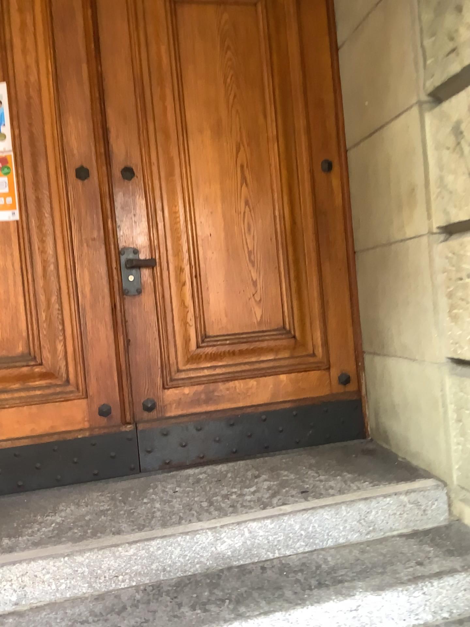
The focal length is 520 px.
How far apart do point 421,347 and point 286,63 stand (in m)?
1.55

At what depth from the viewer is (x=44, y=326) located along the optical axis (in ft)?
7.72

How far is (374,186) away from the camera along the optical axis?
2400 millimetres

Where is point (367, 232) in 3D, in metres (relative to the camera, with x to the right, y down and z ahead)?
(0.64, -0.36, 2.52)

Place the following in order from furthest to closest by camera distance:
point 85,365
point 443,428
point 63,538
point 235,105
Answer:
point 235,105 > point 85,365 > point 443,428 > point 63,538

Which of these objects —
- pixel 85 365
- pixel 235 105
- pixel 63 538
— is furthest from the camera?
pixel 235 105

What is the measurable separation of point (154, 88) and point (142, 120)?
17 cm

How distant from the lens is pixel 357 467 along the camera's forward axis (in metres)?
2.25

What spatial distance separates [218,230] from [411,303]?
96 cm

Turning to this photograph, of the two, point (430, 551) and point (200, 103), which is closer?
point (430, 551)

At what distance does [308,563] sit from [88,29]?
96.2 inches

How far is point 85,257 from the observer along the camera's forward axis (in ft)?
7.86

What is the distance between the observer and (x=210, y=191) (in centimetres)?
253

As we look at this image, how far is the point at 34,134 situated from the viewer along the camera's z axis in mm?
2344

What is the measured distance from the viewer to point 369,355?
260 cm

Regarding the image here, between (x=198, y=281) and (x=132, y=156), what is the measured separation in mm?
662

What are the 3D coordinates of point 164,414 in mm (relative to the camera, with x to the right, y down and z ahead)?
(-333, 511, 2480)

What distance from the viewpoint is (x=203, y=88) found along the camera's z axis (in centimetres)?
252

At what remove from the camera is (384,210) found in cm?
234

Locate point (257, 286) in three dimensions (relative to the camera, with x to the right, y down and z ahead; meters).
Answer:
(0.11, -0.10, 2.58)

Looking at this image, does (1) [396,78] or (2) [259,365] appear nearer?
(1) [396,78]

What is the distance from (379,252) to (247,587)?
1.51 metres
